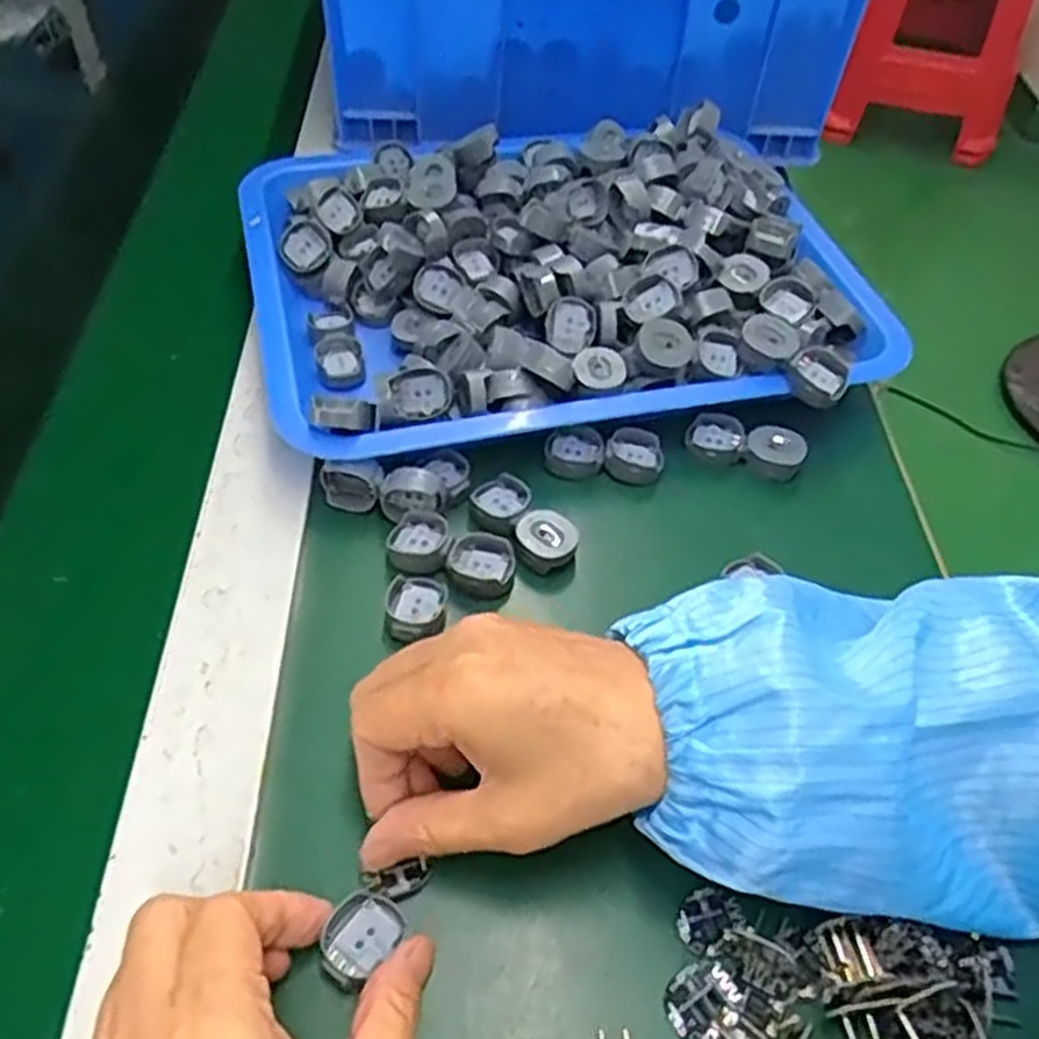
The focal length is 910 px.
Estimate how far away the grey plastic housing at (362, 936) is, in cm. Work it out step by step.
Endpoints: (392, 901), (327, 975)
True size ~ 3.3 cm
Apparent size = sqrt((392 - 327)**2 + (975 - 901)**2) = 98 px
Distance from the camera = focal length * true size / apparent size = 910 * 3.3 / 98 = 30.6 cm
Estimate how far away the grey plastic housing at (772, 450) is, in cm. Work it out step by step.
Endpoints: (744, 452), (808, 452)
True size ~ 3.2 cm
Apparent size = 808 - 744 = 64 px
Distance from the camera = focal length * true size / apparent size = 910 * 3.2 / 64 = 45.5 cm
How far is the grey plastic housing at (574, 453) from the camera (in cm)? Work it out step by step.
Endpoints: (543, 452), (604, 452)
True size ~ 3.0 cm
Apparent size = 604 - 543 = 61 px
Distance from the camera = focal length * true size / apparent size = 910 * 3.0 / 61 = 44.8 cm
